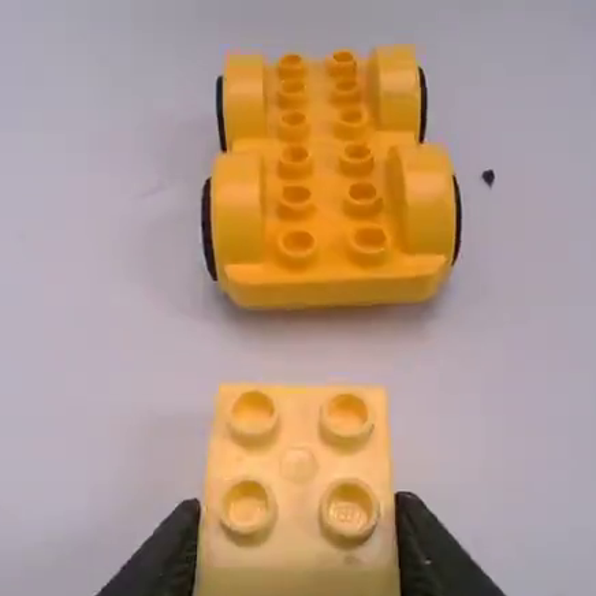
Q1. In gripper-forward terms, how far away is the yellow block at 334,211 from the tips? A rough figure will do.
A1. 6 centimetres in the pointing direction.

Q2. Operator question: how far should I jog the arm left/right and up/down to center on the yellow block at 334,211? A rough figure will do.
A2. Roughly 1 centimetre to the right and 4 centimetres up.

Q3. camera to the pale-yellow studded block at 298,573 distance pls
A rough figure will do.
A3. Looks like 8 centimetres.

